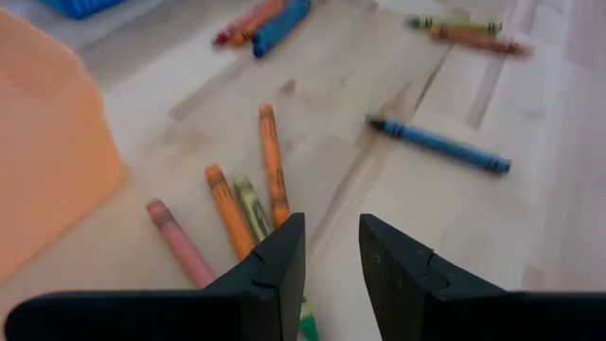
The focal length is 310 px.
Hey, quick one: is the blue crayon @ (487, 160) or the green-yellow crayon @ (247, 195) closer to the gripper's fingertips?
=> The green-yellow crayon.
To get the blue crayon @ (487, 160) over to the orange crayon @ (280, 211), would it have to go right or left in the image?
=> Left.
Advancing 7.1 cm: do the gripper fingertips pass the orange crayon @ (280, 211)? (Y/N)
=> Y.
